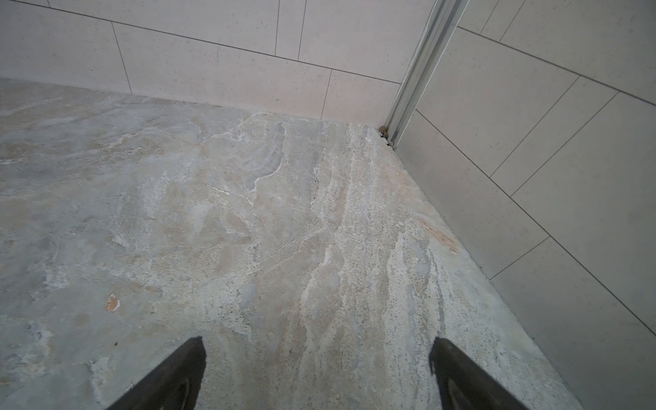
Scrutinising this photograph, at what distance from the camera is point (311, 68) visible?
0.386 meters

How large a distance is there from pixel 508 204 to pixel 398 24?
0.307m

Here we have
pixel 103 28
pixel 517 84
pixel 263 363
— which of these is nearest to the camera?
pixel 263 363

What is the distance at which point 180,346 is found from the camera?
14.0 centimetres

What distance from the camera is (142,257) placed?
181mm

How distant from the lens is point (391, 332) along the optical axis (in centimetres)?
18.4

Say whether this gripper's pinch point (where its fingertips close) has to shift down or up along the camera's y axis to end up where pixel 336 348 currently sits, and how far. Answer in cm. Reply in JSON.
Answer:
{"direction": "down", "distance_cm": 4.0}

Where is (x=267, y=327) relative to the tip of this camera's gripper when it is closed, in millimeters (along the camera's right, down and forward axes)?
(-36, 25, 73)

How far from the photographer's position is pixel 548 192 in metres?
0.250

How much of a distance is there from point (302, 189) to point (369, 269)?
0.118 metres

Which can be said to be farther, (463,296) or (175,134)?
(175,134)

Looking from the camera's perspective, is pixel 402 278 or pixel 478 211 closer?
pixel 402 278

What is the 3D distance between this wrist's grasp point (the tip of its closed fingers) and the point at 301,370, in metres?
0.076

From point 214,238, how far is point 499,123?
1.192ft

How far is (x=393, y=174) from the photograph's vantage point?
0.350 meters

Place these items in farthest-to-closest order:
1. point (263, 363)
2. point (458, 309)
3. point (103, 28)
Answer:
point (103, 28) > point (458, 309) > point (263, 363)

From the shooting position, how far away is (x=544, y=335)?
0.251m

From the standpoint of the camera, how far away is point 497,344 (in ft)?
0.653

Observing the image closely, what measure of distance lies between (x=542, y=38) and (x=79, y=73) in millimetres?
598

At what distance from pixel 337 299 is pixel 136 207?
0.196 meters

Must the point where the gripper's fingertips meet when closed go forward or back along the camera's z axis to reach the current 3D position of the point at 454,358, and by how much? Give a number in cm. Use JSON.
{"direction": "back", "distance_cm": 1.8}

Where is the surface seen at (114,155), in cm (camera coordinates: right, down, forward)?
(-22.0, -6.1, 24.8)

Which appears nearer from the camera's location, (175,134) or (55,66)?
(175,134)

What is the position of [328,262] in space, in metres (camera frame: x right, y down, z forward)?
(0.008, 0.042, 0.215)

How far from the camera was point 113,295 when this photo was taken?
15.9 centimetres

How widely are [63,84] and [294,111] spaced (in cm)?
33.7

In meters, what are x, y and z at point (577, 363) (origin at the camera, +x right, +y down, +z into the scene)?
(0.255, 0.136, 0.226)
